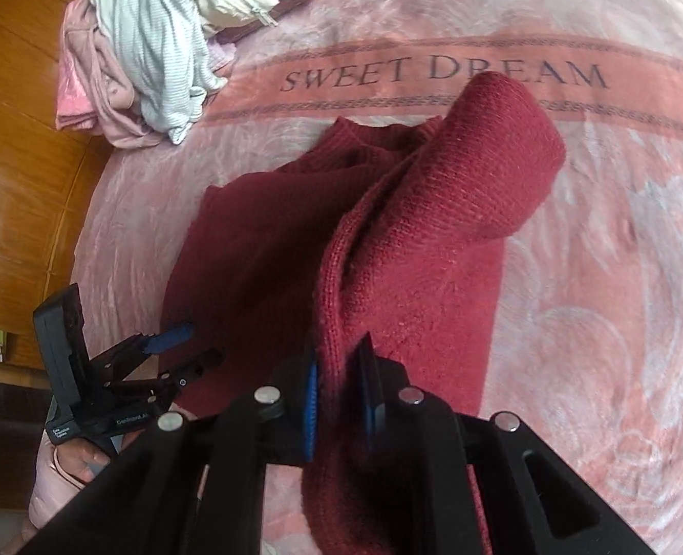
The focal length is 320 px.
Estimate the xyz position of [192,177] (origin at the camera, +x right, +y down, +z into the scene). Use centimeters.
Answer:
(-23.0, -15.2, 43.0)

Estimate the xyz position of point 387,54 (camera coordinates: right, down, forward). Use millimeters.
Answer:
(59, -279, 319)

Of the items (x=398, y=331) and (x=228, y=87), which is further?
(x=228, y=87)

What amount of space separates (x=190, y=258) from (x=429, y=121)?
11.85 inches

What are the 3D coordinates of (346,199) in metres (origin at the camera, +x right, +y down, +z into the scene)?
(0.005, -0.067, 0.265)

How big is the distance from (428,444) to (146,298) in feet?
1.562

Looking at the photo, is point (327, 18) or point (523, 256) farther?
point (327, 18)

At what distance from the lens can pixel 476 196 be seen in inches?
4.40

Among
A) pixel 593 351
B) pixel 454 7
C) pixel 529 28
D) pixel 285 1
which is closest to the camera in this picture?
pixel 593 351

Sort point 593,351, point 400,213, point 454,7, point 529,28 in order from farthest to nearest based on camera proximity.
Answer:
point 454,7
point 529,28
point 593,351
point 400,213

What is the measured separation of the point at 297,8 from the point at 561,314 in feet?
2.140

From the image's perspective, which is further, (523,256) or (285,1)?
(285,1)

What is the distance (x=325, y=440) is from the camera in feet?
0.324

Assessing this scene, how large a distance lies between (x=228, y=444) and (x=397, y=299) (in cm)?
8.5

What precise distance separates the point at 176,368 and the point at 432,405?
197 millimetres

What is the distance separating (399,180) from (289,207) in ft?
0.599

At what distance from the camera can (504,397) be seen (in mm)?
198

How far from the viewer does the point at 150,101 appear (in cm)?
45.5

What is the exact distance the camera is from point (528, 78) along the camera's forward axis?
0.235 meters

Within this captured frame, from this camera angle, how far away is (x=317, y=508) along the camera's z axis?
0.322ft

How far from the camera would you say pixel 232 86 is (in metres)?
0.453

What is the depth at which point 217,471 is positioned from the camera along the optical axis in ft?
0.177

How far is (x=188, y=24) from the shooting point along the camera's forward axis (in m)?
0.330
